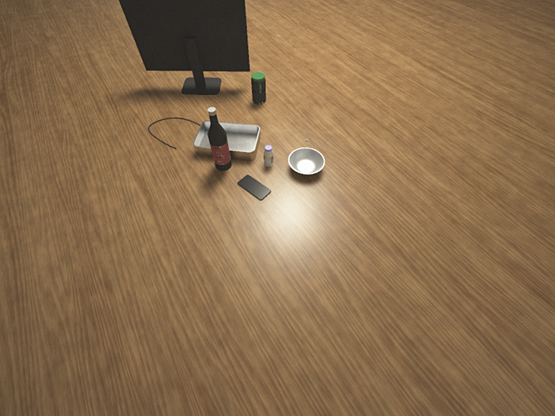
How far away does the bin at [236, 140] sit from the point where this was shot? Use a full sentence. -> The bin at [236, 140] has a depth from the camera of 137cm.
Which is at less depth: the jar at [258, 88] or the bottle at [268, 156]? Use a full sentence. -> Of the two, the jar at [258, 88] and the bottle at [268, 156], the one nearest the camera is the bottle.
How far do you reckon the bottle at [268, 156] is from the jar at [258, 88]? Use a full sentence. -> The segment joining the bottle at [268, 156] and the jar at [258, 88] has a length of 47cm.
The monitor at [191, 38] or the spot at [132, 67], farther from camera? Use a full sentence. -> Checking the monitor at [191, 38] against the spot at [132, 67], the farther from the camera turns out to be the spot at [132, 67].
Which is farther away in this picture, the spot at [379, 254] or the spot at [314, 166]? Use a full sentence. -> Between the spot at [379, 254] and the spot at [314, 166], the one lying at greater depth is the spot at [314, 166].
